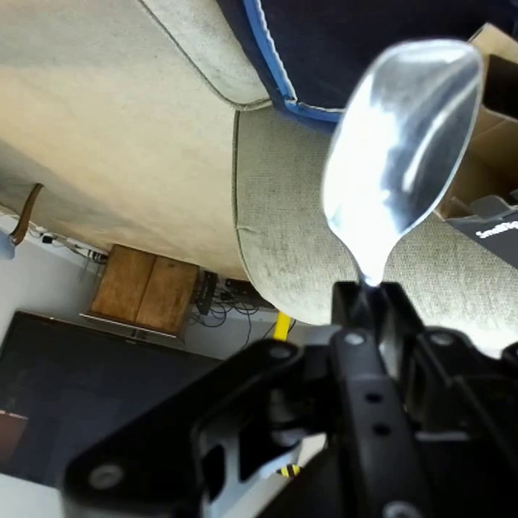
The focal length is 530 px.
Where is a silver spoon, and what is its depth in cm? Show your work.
Pixel: (401, 135)
Edge pixels: (349, 249), (447, 40)
Size in the image = √((447 - 349)² + (249 - 40)²) = 231 px
True size ≈ 6.2 cm
Distance from the camera = focal length × true size / size in the image = 530 × 6.2 / 231 = 14.2 cm
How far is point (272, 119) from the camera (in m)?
0.682
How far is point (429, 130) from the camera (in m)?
0.145
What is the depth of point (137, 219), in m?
2.819
